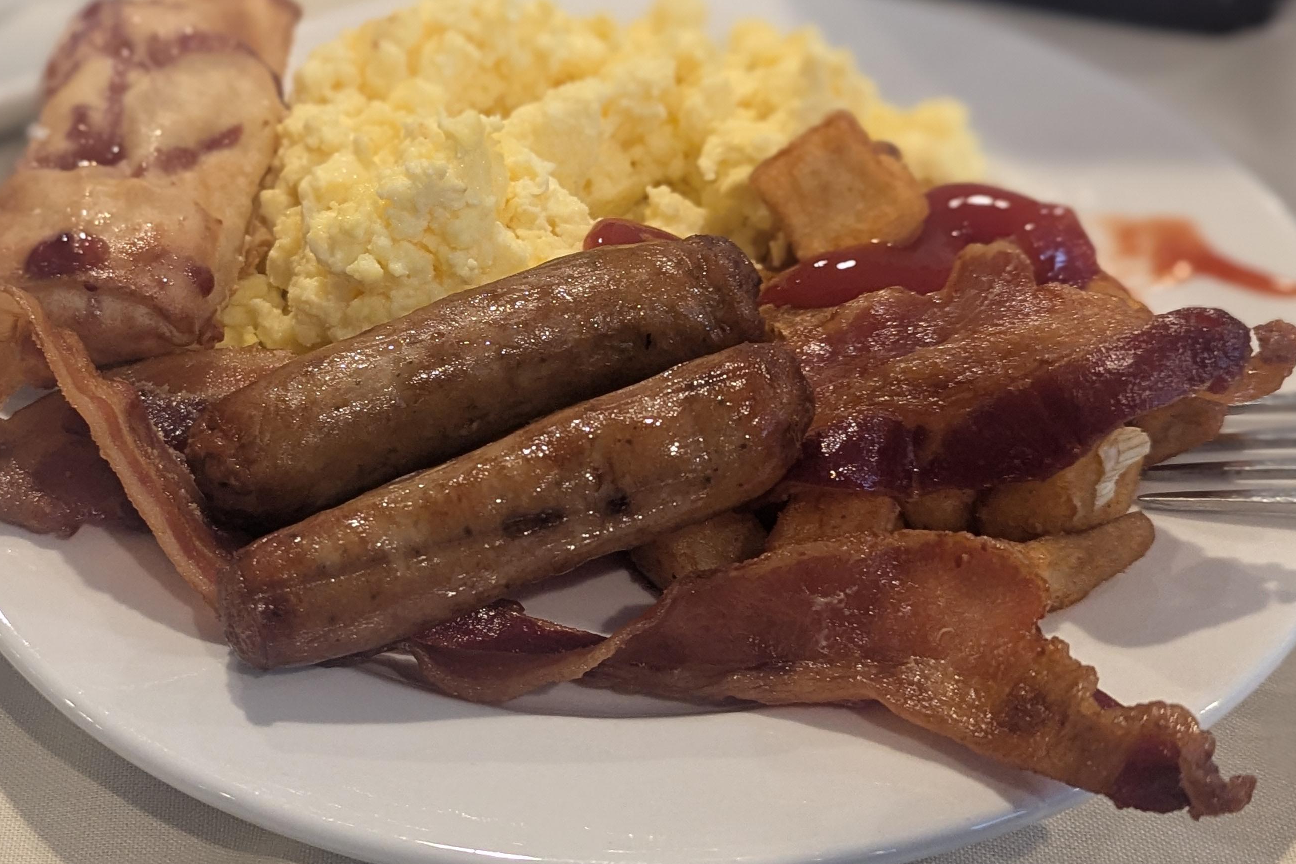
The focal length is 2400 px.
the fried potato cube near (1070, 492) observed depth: 38.5 cm
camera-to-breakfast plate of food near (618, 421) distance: 37.7 cm
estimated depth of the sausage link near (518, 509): 37.3 cm
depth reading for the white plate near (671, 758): 35.9 cm
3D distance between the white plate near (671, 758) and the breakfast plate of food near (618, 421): 5.4 cm
